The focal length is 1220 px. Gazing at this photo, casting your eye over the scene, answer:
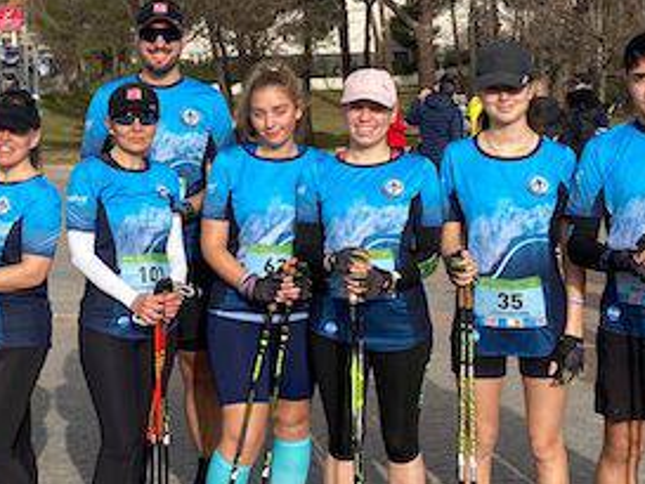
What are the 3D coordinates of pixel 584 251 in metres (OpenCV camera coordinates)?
(0.88, 0.02, 4.39)

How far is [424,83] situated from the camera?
106ft

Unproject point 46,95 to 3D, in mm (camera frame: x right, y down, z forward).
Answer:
(-10582, -5578, 45581)

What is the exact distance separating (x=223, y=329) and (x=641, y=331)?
1.45 m

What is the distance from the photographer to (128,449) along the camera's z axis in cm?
456

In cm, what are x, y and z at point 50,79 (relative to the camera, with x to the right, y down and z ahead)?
(-1301, -778, 5699)

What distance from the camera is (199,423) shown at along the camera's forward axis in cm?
531

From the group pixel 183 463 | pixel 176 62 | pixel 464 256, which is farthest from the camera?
pixel 183 463

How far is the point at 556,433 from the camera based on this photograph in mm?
4572

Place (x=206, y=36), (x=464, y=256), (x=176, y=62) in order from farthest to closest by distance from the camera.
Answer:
(x=206, y=36) > (x=176, y=62) > (x=464, y=256)

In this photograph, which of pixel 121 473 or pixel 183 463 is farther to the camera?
pixel 183 463

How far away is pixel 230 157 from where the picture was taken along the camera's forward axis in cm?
454

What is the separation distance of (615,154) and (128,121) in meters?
1.71

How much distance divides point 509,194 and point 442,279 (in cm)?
724

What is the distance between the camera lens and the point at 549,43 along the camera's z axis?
30.1m

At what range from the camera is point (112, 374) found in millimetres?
4485

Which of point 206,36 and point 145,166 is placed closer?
point 145,166

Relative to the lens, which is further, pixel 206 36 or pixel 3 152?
pixel 206 36

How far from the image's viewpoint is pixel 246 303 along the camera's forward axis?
453cm

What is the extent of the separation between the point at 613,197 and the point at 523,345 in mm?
602

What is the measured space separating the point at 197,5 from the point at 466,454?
1044 inches

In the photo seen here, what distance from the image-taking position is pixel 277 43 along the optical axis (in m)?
40.4

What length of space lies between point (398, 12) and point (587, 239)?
37.4 m
